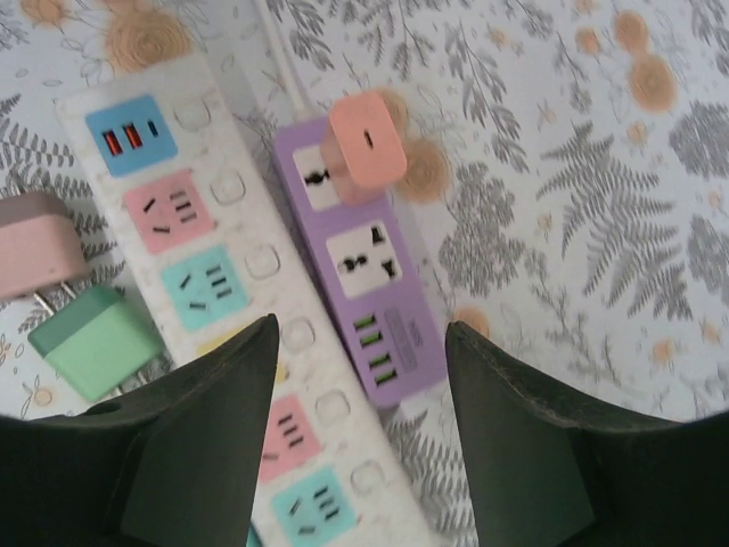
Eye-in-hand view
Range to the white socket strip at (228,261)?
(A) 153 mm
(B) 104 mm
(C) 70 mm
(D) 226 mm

(D) 226 mm

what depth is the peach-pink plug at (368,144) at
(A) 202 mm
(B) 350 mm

(A) 202 mm

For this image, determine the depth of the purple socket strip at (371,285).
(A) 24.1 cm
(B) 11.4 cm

(A) 24.1 cm

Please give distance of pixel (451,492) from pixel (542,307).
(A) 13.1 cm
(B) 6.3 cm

(A) 13.1 cm

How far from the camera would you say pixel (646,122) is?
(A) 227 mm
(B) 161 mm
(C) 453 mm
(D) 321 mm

(D) 321 mm

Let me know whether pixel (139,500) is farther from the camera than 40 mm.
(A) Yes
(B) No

(A) Yes

